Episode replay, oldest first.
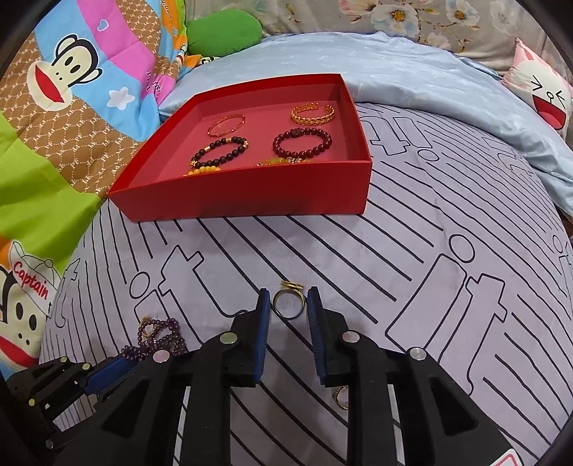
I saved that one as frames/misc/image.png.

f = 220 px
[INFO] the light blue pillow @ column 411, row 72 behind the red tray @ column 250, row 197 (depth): 14.0 cm.
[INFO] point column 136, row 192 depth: 16.0 cm.
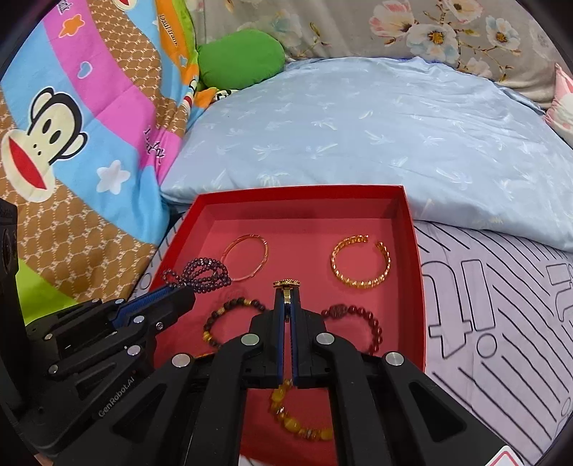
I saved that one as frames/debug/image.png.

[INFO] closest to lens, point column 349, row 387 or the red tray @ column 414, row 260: Point column 349, row 387.
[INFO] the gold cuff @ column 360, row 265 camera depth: 20.6 cm.
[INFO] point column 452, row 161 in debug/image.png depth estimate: 21.8 cm.
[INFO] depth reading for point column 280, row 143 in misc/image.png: 23.4 cm.
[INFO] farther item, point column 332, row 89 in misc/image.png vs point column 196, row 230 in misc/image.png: Point column 332, row 89 in misc/image.png.
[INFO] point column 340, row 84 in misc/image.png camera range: 25.1 cm.
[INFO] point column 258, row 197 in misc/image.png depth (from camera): 15.7 cm.
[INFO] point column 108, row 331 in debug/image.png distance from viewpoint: 10.2 cm.
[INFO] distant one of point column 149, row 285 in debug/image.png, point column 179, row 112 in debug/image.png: Point column 179, row 112 in debug/image.png.
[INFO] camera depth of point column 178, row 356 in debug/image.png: 6.5 cm.
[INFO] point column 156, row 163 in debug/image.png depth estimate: 34.5 cm.
